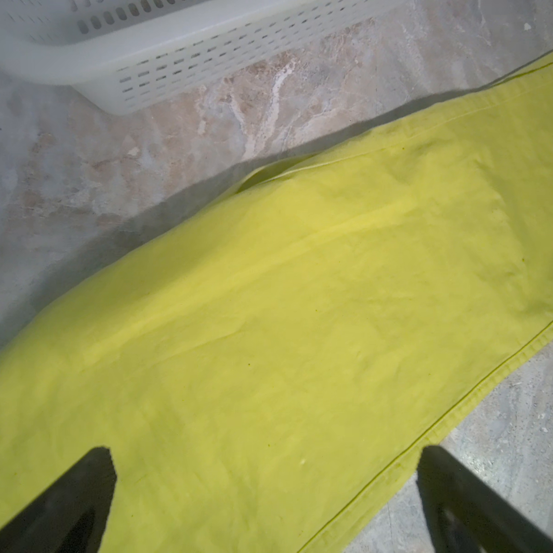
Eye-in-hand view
1. In gripper coordinates, how is the basket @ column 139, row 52 offset from the fingertips?
Roughly 6 centimeters to the left, 11 centimeters up and 10 centimeters forward.
2. What's the spacing between the jaw tips and the pants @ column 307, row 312?
About 16 centimeters.
